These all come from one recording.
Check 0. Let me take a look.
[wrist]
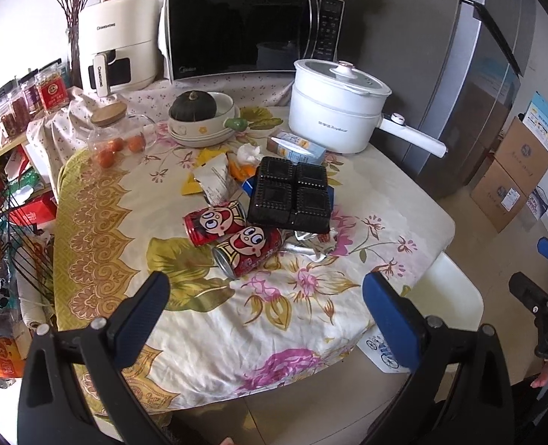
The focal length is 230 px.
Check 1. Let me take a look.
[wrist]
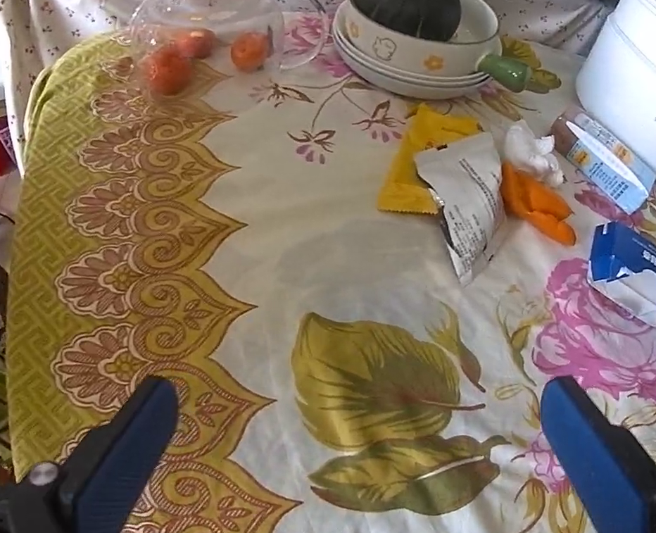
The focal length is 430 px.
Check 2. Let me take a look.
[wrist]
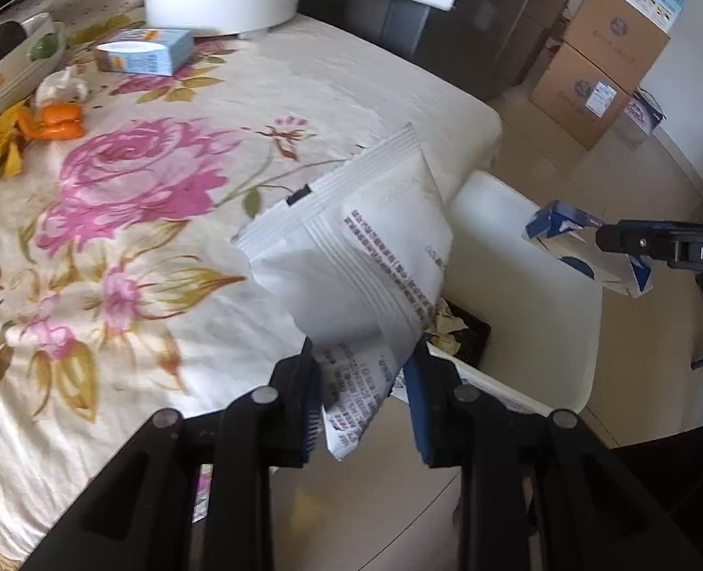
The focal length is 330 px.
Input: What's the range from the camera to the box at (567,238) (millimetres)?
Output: 171 millimeters
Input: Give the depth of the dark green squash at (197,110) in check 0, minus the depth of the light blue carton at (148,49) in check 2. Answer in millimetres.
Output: 187 millimeters
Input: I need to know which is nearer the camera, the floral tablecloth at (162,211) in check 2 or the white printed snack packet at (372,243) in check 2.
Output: The white printed snack packet
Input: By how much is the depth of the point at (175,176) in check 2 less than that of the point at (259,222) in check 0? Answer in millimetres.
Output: 100 millimeters
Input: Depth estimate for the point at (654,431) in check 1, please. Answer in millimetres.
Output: 238 millimeters
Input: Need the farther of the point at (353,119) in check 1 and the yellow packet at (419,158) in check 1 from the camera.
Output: The point at (353,119) in check 1
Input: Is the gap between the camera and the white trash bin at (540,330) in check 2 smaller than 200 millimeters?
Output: No
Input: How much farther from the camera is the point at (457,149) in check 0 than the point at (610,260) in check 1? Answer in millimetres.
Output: 273 millimeters
